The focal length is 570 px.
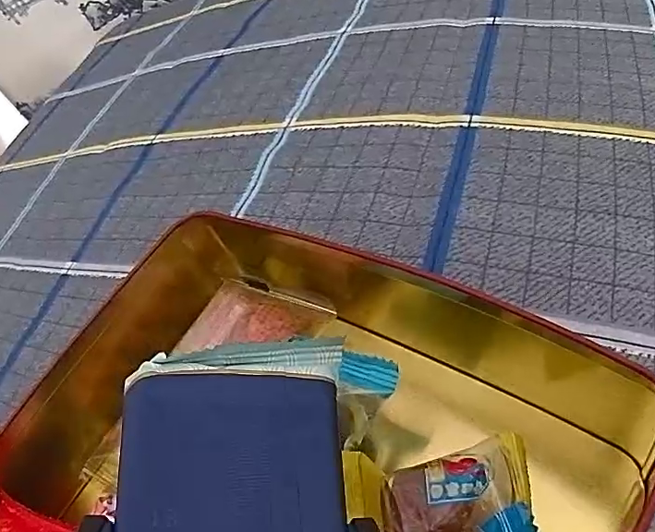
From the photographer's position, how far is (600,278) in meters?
0.19

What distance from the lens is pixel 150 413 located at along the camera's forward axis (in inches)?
4.78

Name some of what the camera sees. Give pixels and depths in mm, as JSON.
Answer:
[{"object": "tin", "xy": [502, 310], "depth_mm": 135}]

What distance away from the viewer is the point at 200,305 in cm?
21.5

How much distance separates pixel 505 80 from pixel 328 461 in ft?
0.77

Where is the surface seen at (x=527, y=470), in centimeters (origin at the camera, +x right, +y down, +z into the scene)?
(6.0, 5.6, 15.2)

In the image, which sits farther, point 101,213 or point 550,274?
point 101,213

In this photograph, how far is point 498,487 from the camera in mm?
137

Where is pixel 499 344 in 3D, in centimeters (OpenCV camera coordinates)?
(4.7, 1.9, 14.9)

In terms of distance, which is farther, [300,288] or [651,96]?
[651,96]

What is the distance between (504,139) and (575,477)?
0.16 meters

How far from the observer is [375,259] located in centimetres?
15.9

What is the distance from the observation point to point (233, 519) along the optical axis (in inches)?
4.18

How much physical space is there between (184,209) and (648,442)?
9.85 inches

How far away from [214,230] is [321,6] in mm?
298

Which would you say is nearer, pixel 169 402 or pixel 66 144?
pixel 169 402

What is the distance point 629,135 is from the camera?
23.1 centimetres

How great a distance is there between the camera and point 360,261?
163 millimetres
